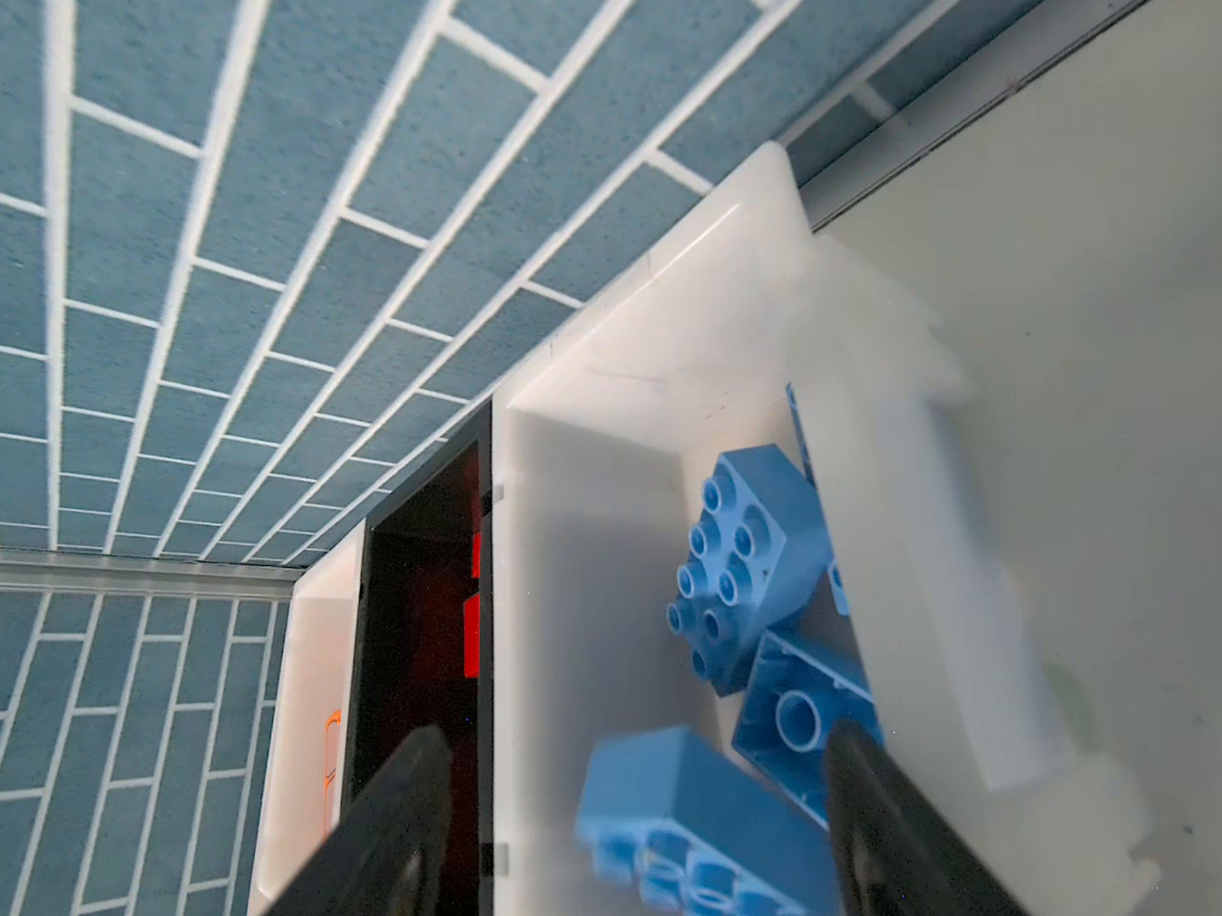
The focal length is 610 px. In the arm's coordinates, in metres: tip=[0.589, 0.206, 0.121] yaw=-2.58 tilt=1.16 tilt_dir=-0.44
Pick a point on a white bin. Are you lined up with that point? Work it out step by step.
White bin: at (636, 365)
Going straight down, the gripper lands at: (944, 732)
Gap right in the image ≈ -0.043 m
Gap up in the image ≈ 0.092 m
Image right, in the arm's axes = (cos(yaw), sin(yaw)) = (cos(-2.58), sin(-2.58)) = (-0.846, -0.533)
Image up, in the arm's axes = (-sin(yaw), cos(yaw)) = (0.533, -0.846)
Move = gap right × image right + gap up × image up = -0.043 × (-0.846, -0.533) + 0.092 × (0.533, -0.846) = (0.085, -0.055) m
New position = tip + move = (0.589, 0.206) + (0.085, -0.055) = (0.674, 0.151) m
Length of the move = √(0.085² + (-0.055)²) = 0.101 m
Lined up (within 0.02 m)? 0.101 ≥ 0.02, so no
